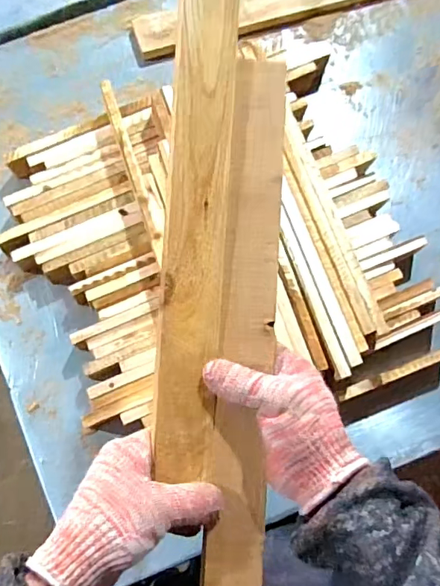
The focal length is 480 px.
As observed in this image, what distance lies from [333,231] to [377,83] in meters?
0.355

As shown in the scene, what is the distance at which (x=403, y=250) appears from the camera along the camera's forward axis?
2.518 ft

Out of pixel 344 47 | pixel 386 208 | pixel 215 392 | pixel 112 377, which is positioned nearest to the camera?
pixel 215 392

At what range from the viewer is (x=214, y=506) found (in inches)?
13.88

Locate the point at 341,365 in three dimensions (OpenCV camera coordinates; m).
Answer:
(0.158, 0.100, 0.648)

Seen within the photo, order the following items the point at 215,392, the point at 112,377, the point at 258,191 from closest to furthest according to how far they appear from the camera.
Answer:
1. the point at 215,392
2. the point at 258,191
3. the point at 112,377

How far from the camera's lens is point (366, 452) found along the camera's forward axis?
72.9cm

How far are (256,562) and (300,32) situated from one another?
0.877 m

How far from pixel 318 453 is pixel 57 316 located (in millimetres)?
511

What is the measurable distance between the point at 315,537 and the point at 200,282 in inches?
8.21

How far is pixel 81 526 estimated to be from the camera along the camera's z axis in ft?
0.995

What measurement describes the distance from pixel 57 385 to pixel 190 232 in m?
0.430

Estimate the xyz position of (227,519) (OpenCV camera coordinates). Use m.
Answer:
(0.005, 0.183, 0.370)

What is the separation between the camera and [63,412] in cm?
68.9

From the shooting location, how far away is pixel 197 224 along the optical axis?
38.8 centimetres

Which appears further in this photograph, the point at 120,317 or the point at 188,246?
the point at 120,317

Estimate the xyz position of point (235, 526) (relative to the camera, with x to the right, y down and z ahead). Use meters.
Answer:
(0.012, 0.189, 0.371)

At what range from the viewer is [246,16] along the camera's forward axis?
3.049 feet

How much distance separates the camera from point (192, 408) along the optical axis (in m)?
0.373

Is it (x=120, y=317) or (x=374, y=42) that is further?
(x=374, y=42)

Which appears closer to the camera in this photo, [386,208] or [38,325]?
[38,325]

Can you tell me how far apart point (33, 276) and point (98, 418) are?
259 mm

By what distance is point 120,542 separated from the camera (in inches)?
11.85
